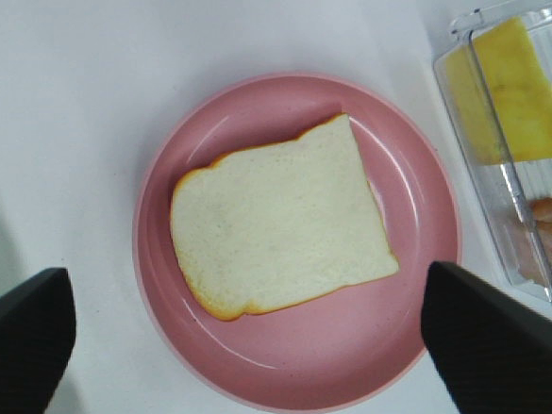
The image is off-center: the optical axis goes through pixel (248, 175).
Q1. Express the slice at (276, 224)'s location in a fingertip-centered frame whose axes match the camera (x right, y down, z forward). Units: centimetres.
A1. (1.7, -0.1, 16.7)

